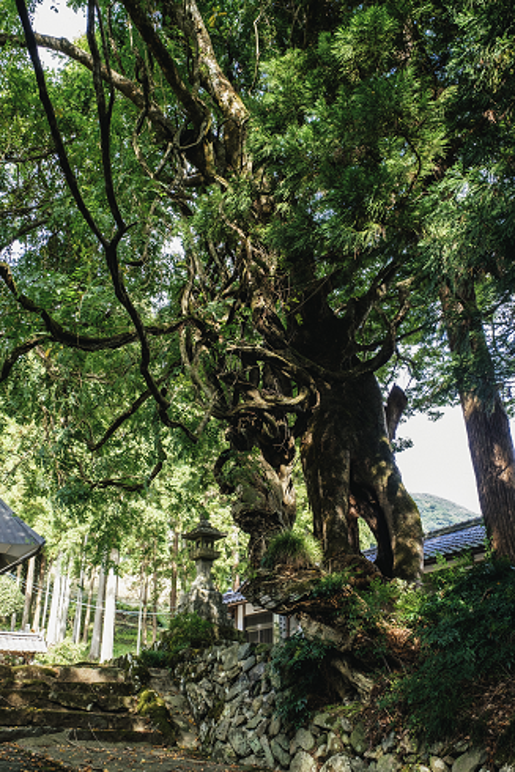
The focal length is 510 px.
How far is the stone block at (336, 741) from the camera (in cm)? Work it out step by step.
Endpoints: (332, 731), (332, 754)
Real size ≈ 20.3 cm
Size in the image = 754 - 731 = 23 px
Depth = focal length · real size / size in the image = 510 · 20.3 / 23 = 450.1 cm
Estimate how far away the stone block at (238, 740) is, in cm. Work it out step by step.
Endpoints: (234, 728), (243, 757)
Real size ≈ 33.0 cm
Size in the image = √((243 - 234)² + (757 - 728)²) = 30 px
Depth = focal length · real size / size in the image = 510 · 33.0 / 30 = 561.0 cm
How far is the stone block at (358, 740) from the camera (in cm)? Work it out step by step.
Endpoints: (356, 724), (361, 755)
Real size ≈ 25.8 cm
Size in the image = √((361 - 356)² + (755 - 724)²) = 31 px
Depth = focal length · real size / size in the image = 510 · 25.8 / 31 = 424.5 cm
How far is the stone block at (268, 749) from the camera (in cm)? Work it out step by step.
Endpoints: (262, 734), (272, 768)
Real size ≈ 35.3 cm
Size in the image = √((272 - 262)² + (768 - 734)²) = 35 px
Depth = focal length · real size / size in the image = 510 · 35.3 / 35 = 514.4 cm
